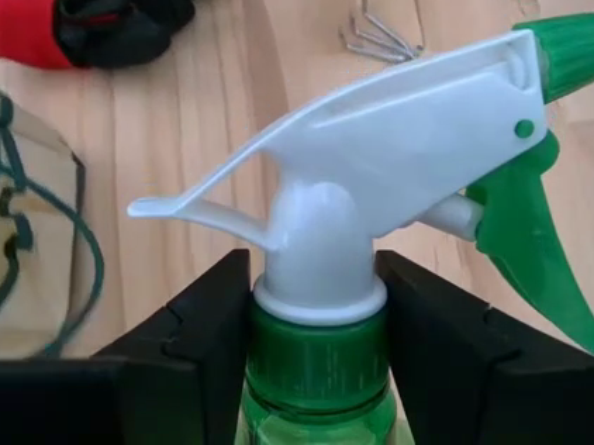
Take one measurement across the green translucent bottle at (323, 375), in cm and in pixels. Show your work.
Physical size ≈ 2.7 cm
Opposite edges: (247, 375), (387, 375)
Apparent size = 387 - 247 = 140 px
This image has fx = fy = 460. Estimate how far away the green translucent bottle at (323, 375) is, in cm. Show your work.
Distance from the camera = focal length × physical size / apparent size = 460 × 2.7 / 140 = 8.9 cm
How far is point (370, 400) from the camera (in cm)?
8.4
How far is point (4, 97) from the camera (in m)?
0.274
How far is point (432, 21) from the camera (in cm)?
36.1
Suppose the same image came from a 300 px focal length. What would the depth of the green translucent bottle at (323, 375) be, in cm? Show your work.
Distance from the camera = focal length × physical size / apparent size = 300 × 2.7 / 140 = 5.8 cm
